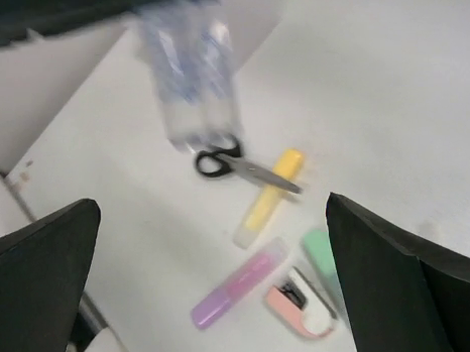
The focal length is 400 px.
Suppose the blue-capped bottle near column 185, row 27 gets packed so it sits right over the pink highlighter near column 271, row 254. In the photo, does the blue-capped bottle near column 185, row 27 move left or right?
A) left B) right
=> B) right
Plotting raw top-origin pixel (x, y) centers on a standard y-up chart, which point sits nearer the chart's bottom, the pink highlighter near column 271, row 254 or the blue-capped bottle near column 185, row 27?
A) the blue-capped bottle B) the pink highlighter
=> A) the blue-capped bottle
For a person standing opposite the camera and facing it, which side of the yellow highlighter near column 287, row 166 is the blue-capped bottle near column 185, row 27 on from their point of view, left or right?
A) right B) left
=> A) right
